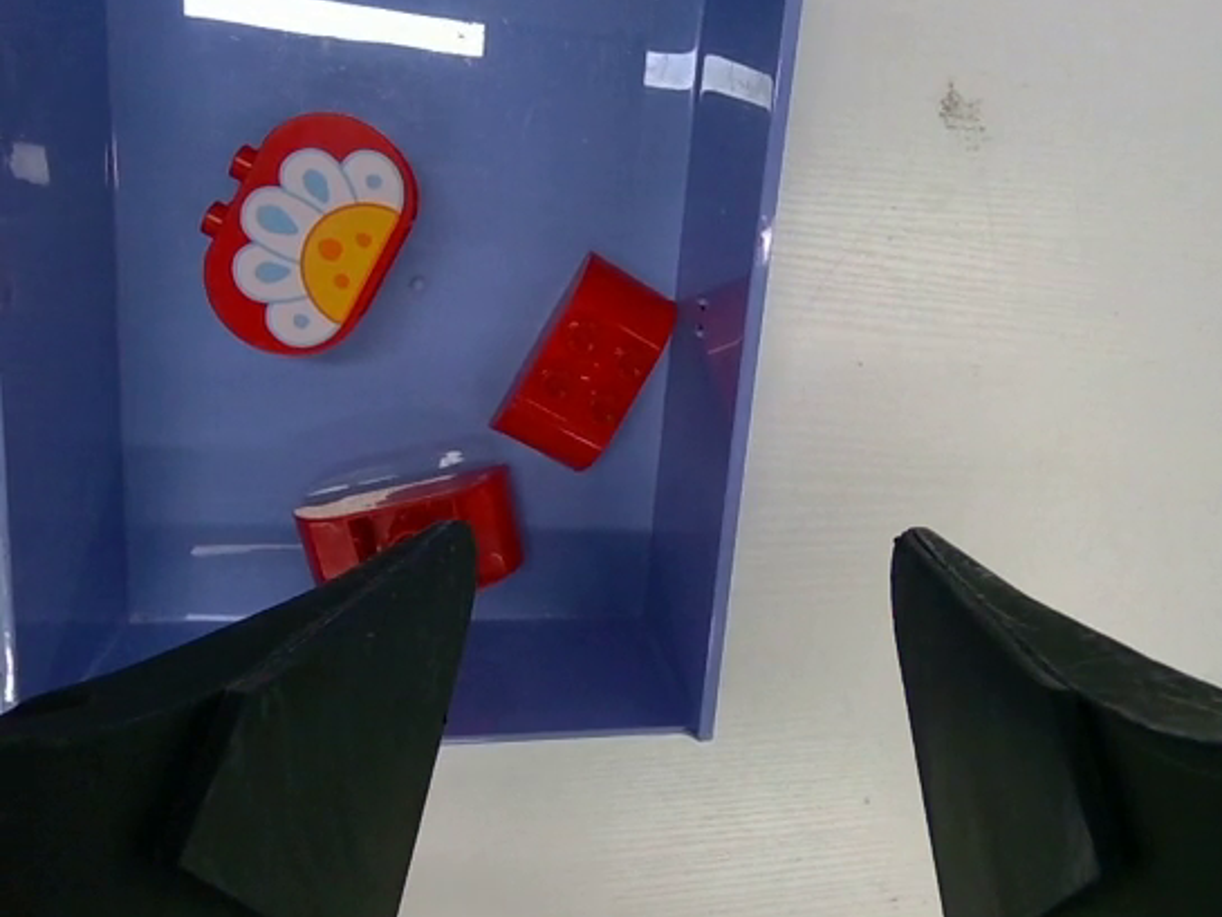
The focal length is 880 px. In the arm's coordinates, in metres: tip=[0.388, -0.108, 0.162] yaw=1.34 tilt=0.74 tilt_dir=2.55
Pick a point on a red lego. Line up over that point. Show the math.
Red lego: pixel (586, 373)
Spot straight below the gripper: (570, 424)
Gap right in the picture: about 0.006 m
Gap up in the picture: about 0.016 m
Picture right, in the arm's axes = (cos(yaw), sin(yaw)) = (cos(1.34), sin(1.34)) = (0.229, 0.973)
Picture up, in the arm's axes = (-sin(yaw), cos(yaw)) = (-0.973, 0.229)
Move = gap right * picture right + gap up * picture up = 0.006 * (0.229, 0.973) + 0.016 * (-0.973, 0.229) = (-0.014, 0.010) m
New position = tip + move = (0.388, -0.108) + (-0.014, 0.010) = (0.374, -0.098) m
Distance to move = sqrt((-0.014)^2 + 0.010^2) = 0.017 m
Lined up before the move (within 0.02 m)? 0.017 < 0.02, so yes
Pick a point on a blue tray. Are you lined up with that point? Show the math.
Blue tray: pixel (579, 81)
Spot straight below the gripper: (570, 424)
Gap right in the picture: about 0.007 m
Gap up in the picture: about 0.099 m
Picture right, in the arm's axes = (cos(yaw), sin(yaw)) = (cos(1.34), sin(1.34)) = (0.229, 0.973)
Picture up, in the arm's axes = (-sin(yaw), cos(yaw)) = (-0.973, 0.229)
Move = gap right * picture right + gap up * picture up = 0.007 * (0.229, 0.973) + 0.099 * (-0.973, 0.229) = (-0.095, 0.029) m
New position = tip + move = (0.388, -0.108) + (-0.095, 0.029) = (0.293, -0.079) m
Distance to move = sqrt((-0.095)^2 + 0.029^2) = 0.099 m
Lined up (within 0.02 m)? 0.099 >= 0.02, so no
